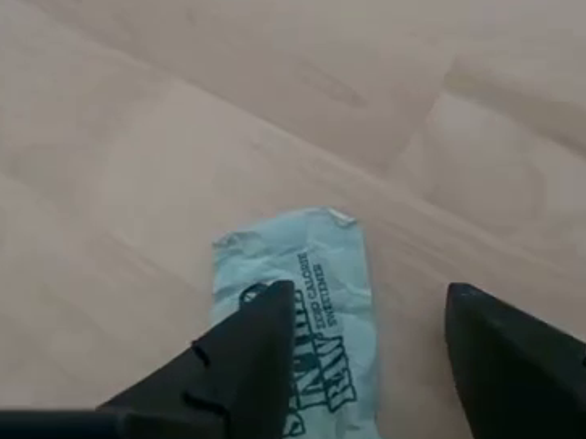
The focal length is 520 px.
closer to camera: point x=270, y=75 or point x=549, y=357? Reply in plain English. Point x=549, y=357, by the look of it.
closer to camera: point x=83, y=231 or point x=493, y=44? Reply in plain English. Point x=83, y=231, by the look of it.
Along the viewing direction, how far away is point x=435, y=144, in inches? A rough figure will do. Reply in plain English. Around 5 inches.
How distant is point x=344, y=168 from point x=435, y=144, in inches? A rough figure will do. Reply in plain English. That's roughly 1 inch.
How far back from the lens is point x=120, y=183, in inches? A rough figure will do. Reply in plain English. Around 5 inches.
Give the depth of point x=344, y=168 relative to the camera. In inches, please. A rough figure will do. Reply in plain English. The camera is 5 inches from point x=344, y=168.
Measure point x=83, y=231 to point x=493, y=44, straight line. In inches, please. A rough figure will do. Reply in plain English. Looks like 5 inches.
